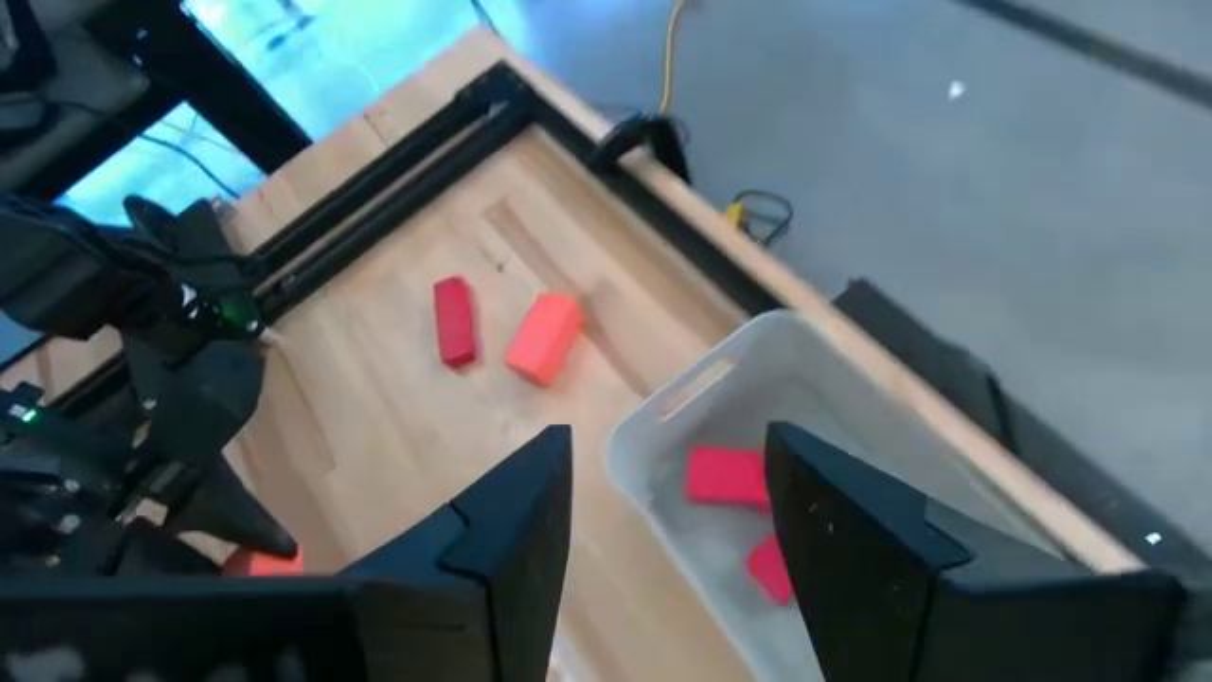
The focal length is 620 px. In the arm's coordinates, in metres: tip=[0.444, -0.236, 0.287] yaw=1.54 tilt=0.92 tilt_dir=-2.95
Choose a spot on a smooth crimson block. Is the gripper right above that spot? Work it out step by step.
Smooth crimson block: at (767, 569)
Going straight down, the gripper lands at: (774, 620)
Error right in the image: about 0.000 m
Error up in the image: about 0.026 m
Image right, in the arm's axes = (cos(yaw), sin(yaw)) = (cos(1.54), sin(1.54)) = (0.031, 1.000)
Image up, in the arm's axes = (-sin(yaw), cos(yaw)) = (-1.000, 0.031)
Move = error right * image right + error up * image up = 0.000 * (0.031, 1.000) + 0.026 * (-1.000, 0.031) = (-0.026, 0.001) m
Target = tip + move = (0.444, -0.236) + (-0.026, 0.001) = (0.418, -0.235) m
Length of the move = sqrt((-0.026)^2 + 0.001^2) = 0.026 m
Lined up (within 0.02 m)? 0.026 >= 0.02, so no
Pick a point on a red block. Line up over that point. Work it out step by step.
Red block: at (451, 292)
Going straight down, the gripper lands at: (774, 620)
Error right in the image: about -0.223 m
Error up in the image: about 0.245 m
Image right, in the arm's axes = (cos(yaw), sin(yaw)) = (cos(1.54), sin(1.54)) = (0.031, 1.000)
Image up, in the arm's axes = (-sin(yaw), cos(yaw)) = (-1.000, 0.031)
Move = error right * image right + error up * image up = -0.223 * (0.031, 1.000) + 0.245 * (-1.000, 0.031) = (-0.252, -0.215) m
Target = tip + move = (0.444, -0.236) + (-0.252, -0.215) = (0.192, -0.451) m
Length of the move = sqrt((-0.252)^2 + (-0.215)^2) = 0.331 m
Lined up to begin with (within 0.02 m)? 0.331 >= 0.02, so no
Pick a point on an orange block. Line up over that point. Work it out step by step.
Orange block: at (550, 330)
Going straight down, the gripper lands at: (774, 620)
Error right in the image: about -0.132 m
Error up in the image: about 0.190 m
Image right, in the arm's axes = (cos(yaw), sin(yaw)) = (cos(1.54), sin(1.54)) = (0.031, 1.000)
Image up, in the arm's axes = (-sin(yaw), cos(yaw)) = (-1.000, 0.031)
Move = error right * image right + error up * image up = -0.132 * (0.031, 1.000) + 0.190 * (-1.000, 0.031) = (-0.194, -0.126) m
Target = tip + move = (0.444, -0.236) + (-0.194, -0.126) = (0.250, -0.362) m
Length of the move = sqrt((-0.194)^2 + (-0.126)^2) = 0.231 m
Lined up to begin with (within 0.02 m)? 0.231 >= 0.02, so no
